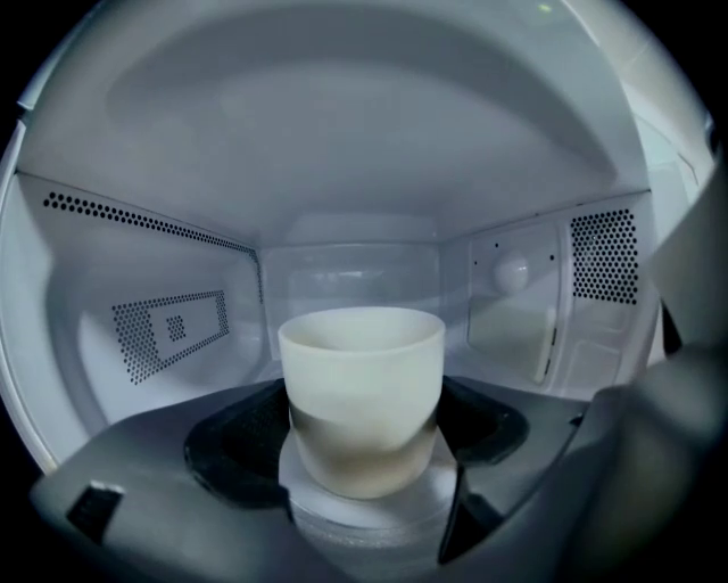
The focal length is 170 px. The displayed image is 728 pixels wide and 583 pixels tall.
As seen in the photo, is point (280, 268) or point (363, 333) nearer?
point (363, 333)

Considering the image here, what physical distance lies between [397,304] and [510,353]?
0.169m

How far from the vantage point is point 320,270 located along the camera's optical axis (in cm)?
25.6

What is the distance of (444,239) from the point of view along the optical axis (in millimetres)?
242

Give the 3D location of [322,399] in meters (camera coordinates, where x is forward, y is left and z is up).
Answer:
(0.059, 0.016, -0.041)

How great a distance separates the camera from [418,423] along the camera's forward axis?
6.4 cm

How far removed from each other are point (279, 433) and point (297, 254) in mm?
230

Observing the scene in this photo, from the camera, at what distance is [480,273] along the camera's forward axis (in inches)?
7.16

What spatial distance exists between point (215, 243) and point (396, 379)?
229mm

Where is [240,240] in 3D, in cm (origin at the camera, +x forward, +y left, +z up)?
(19.9, 16.7, 7.1)

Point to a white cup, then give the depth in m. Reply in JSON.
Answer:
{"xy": [362, 387], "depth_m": 0.054}

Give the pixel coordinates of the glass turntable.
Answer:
[357, 514]

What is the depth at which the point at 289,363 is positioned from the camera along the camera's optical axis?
6.6cm

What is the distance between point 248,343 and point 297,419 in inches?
7.61

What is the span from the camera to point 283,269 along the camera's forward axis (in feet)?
0.822

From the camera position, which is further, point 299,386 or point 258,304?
point 258,304

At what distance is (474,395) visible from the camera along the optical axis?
6.1 centimetres

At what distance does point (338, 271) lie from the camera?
25.8 centimetres

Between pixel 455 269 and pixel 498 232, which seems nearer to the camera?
pixel 498 232
